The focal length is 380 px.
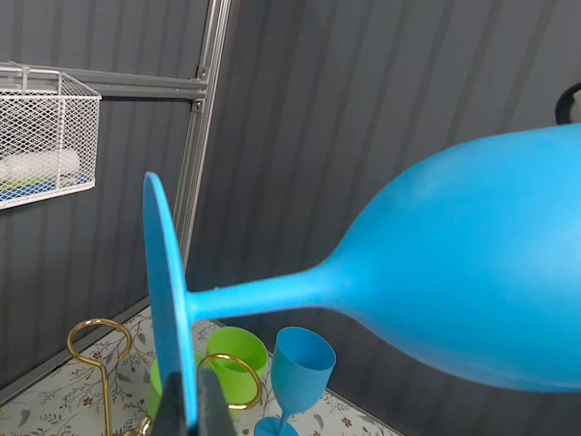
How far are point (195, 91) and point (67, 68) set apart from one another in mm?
307

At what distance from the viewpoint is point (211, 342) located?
542mm

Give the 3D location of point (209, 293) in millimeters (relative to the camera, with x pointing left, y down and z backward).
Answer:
(24, 20, -109)

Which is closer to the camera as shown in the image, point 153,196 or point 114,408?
point 153,196

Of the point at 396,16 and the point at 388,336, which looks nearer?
the point at 388,336

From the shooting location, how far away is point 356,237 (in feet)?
0.413

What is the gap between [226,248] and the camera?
86.8 centimetres

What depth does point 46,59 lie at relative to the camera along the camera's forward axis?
1.403 ft

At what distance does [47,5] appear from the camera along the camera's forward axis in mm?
404

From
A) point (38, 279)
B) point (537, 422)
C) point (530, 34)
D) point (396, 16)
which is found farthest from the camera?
point (537, 422)

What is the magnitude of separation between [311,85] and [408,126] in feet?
0.578

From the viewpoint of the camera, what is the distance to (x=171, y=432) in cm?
7.4

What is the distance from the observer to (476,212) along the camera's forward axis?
0.117 m

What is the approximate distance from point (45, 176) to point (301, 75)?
1.641ft

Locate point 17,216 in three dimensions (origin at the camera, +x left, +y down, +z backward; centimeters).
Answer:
(38.6, 0.2, -46.8)

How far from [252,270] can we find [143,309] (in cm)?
25.4

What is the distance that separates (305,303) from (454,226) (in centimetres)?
4.4

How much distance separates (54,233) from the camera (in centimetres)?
54.4

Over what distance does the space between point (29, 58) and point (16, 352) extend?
1.440 feet

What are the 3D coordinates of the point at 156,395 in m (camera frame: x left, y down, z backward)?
(0.157, 0.193, -0.439)

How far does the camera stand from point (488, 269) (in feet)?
0.368

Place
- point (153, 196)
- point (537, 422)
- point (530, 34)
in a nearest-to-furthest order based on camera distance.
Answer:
point (153, 196) < point (530, 34) < point (537, 422)
